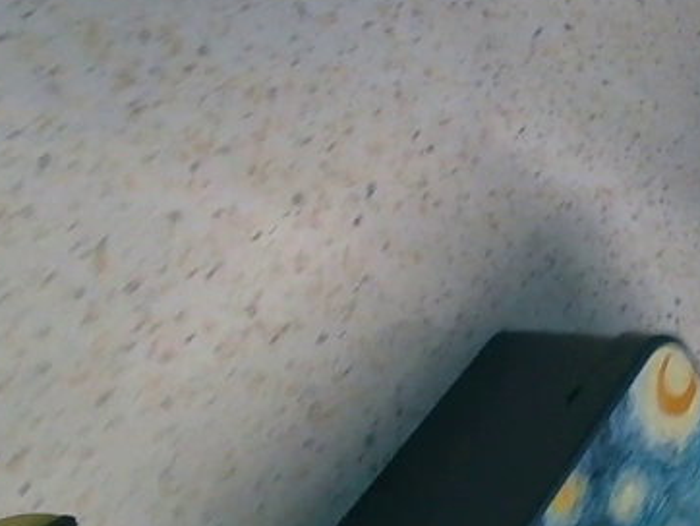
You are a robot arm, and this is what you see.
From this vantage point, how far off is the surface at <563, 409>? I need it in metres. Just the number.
0.218

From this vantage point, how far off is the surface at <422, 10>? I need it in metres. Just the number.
0.269

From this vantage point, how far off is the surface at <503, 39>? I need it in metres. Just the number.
0.288

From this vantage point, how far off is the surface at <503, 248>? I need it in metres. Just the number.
0.284

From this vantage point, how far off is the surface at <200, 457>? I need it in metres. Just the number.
0.226

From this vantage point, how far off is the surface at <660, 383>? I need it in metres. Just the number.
0.215

